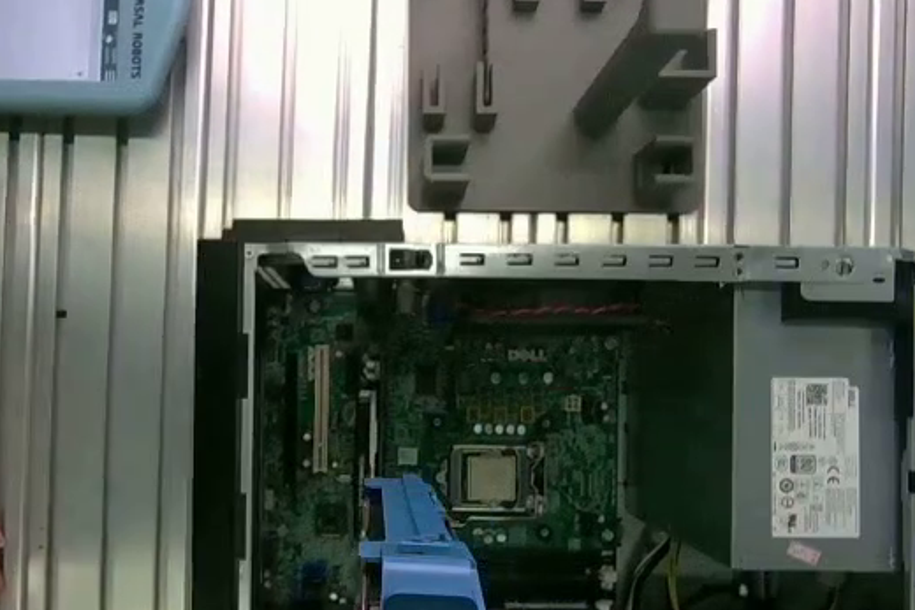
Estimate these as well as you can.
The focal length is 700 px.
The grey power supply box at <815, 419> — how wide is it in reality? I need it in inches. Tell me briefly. Roughly 6.1 inches.
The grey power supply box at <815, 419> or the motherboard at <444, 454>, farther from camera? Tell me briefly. Probably the motherboard.
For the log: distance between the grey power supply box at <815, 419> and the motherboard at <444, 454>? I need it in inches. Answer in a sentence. That's roughly 8.8 inches.
